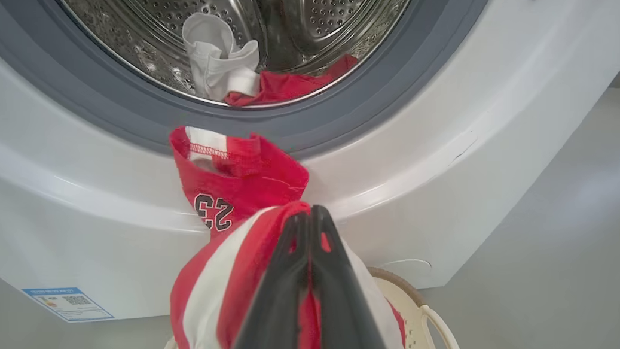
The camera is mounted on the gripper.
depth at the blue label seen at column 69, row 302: 0.35 m.
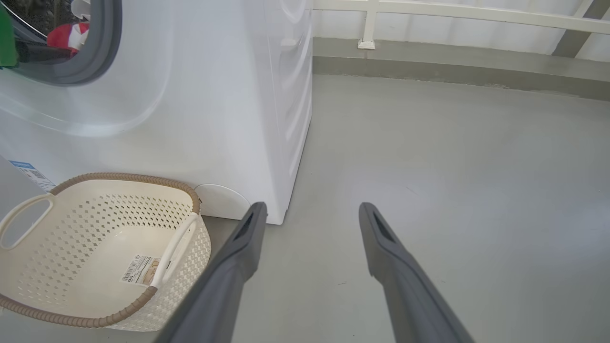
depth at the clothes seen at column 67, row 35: 0.34 m.
